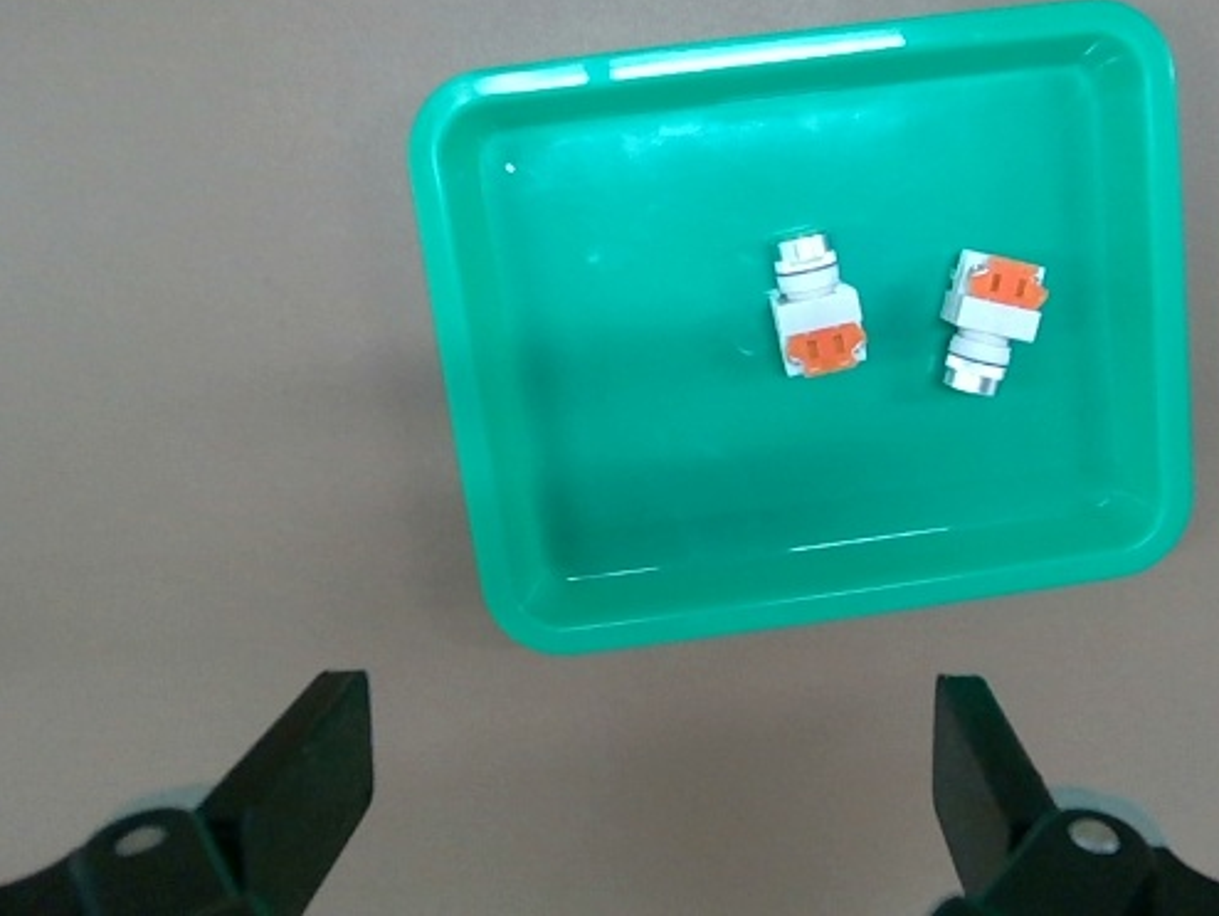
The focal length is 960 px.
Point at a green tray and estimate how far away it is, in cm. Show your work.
Pixel: (561, 522)
Endpoints: (444, 373), (1183, 275)
Size in the image = sqrt((1183 - 444)^2 + (373 - 275)^2) = 745 px
True size: about 32.9 cm
Depth = focal length * true size / size in the image = 960 * 32.9 / 745 = 42.4 cm
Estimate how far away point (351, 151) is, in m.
0.425
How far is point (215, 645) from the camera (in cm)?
45.6
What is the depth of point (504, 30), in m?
0.421
